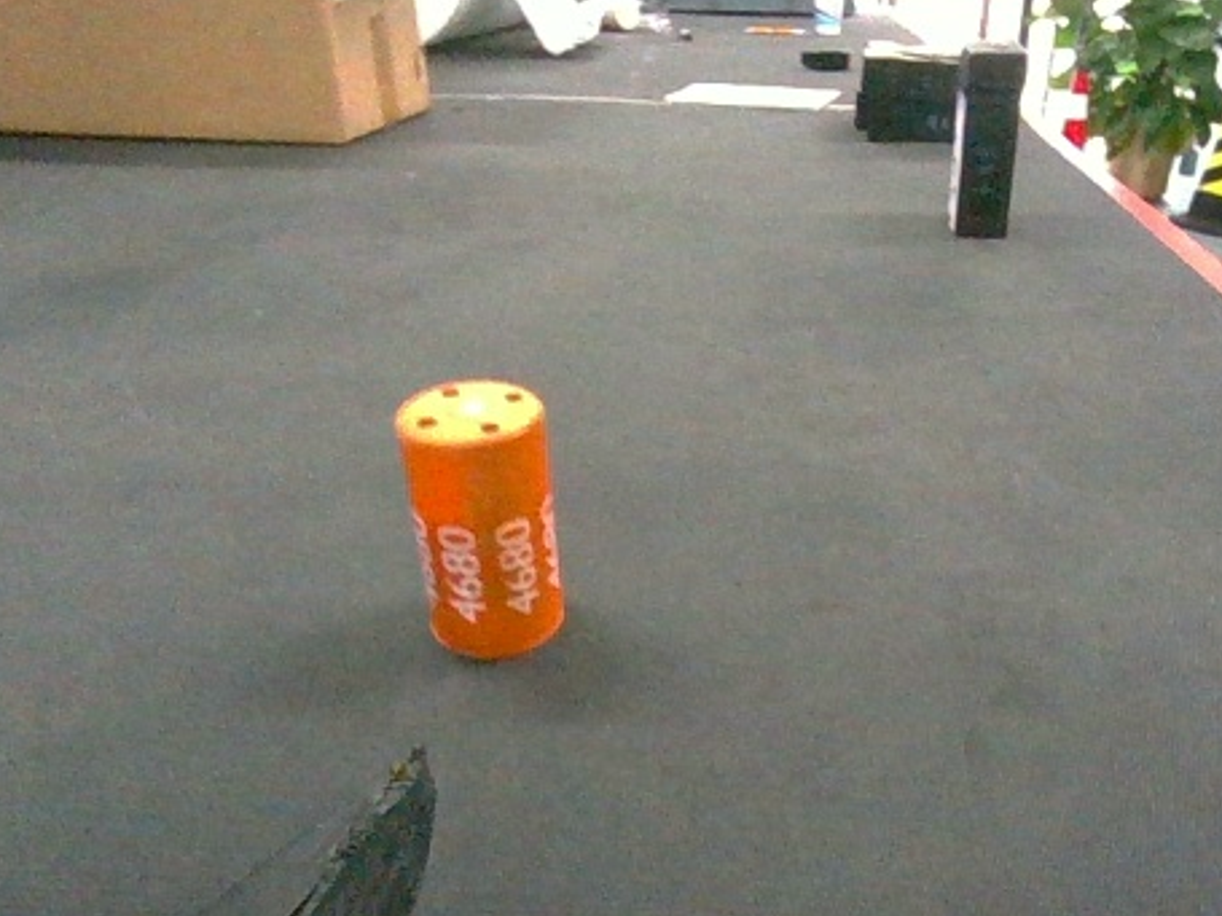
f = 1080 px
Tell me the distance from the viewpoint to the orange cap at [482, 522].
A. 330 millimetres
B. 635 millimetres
A. 330 millimetres
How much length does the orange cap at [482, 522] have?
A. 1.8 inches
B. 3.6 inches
B. 3.6 inches
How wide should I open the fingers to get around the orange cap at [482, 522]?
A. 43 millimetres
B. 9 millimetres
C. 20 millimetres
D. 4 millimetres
A. 43 millimetres
